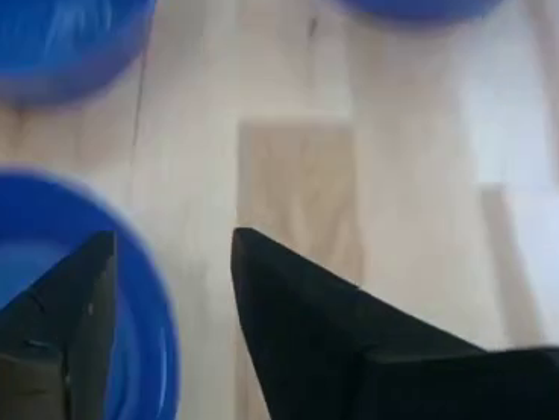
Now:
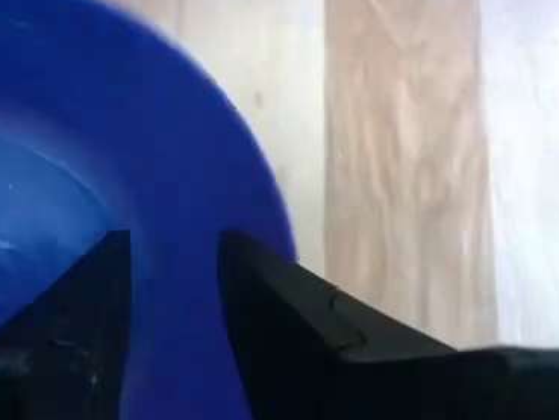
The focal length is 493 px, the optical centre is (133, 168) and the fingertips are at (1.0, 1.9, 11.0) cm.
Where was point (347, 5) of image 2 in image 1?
[256, 140]
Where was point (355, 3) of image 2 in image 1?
[261, 139]
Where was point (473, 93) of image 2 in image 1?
[351, 204]
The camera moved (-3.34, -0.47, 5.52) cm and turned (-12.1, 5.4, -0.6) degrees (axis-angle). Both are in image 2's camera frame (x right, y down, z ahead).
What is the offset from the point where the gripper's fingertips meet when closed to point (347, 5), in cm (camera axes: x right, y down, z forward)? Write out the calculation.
Same point in image 1: (256, 140)
Lens distortion: small
With the camera's turn undone = (256, 140) rotated by (12.1, -5.4, 0.6) degrees = (212, 35)
Shift in x = 212 − 347 = -135 px
Pixels from centre = 212 − 133 = 79 px
Depth = (focal length × move right − pixels from centre × move ahead) ÷ shift = (493 × (-3.34) − 79 × 5.52) ÷ (-135) = (-1646.62 − 436.08) ÷ (-135) = -2082.7 ÷ (-135) = 15.4 cm
Right of the camera = (x − centre x) × depth ÷ focal length = (347 − 133) × 15.4 ÷ 493 = 6.7 cm
Down from the camera = (y − centre y) × depth ÷ focal length = (5 − 168) × 15.4 ÷ 493 = -5.1 cm
Offset = (right, down, depth) − fingertips = (6.7, -5.1, 15.4) − (1.0, 1.9, 11.0) = (5.7, -7.0, 4.4) cm
If I closed now, would that point be between the fingertips? no
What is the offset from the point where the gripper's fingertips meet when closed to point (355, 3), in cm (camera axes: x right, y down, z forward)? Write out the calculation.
Same point in image 1: (261, 139)
Lens distortion: small
With the camera's turn undone = (261, 139) rotated by (12.1, -5.4, 0.6) degrees = (217, 34)
Shift in x = 217 − 355 = -138 px
Pixels from centre = 217 − 133 = 84 px
Depth = (focal length × move right − pixels from centre × move ahead) ÷ shift = (493 × (-3.34) − 84 × 5.52) ÷ (-138) = (-1646.62 − 463.68) ÷ (-138) = -2110.3 ÷ (-138) = 15.3 cm
Right of the camera = (x − centre x) × depth ÷ focal length = (355 − 133) × 15.3 ÷ 493 = 6.9 cm
Down from the camera = (y − centre y) × depth ÷ focal length = (3 − 168) × 15.3 ÷ 493 = -5.1 cm
Offset = (right, down, depth) − fingertips = (6.9, -5.1, 15.3) − (1.0, 1.9, 11.0) = (5.9, -7.0, 4.3) cm
If I closed now, would that point be between the fingertips? no
